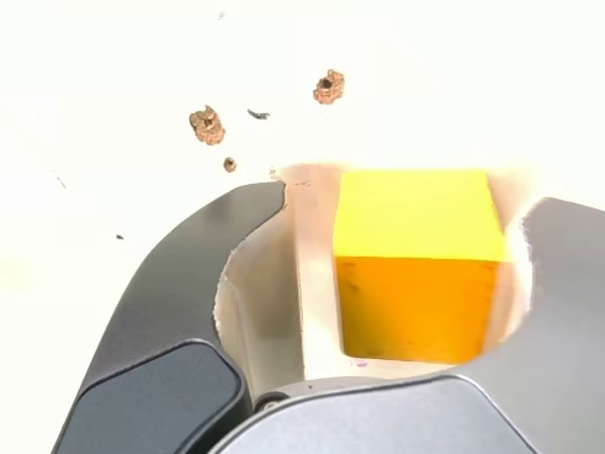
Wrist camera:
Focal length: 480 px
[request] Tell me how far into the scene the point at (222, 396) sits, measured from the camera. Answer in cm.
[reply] ~6.6 cm
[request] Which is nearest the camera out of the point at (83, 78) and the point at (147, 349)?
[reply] the point at (147, 349)
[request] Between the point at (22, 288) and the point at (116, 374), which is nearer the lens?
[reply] the point at (116, 374)
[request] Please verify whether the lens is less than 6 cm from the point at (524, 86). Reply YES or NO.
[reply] NO
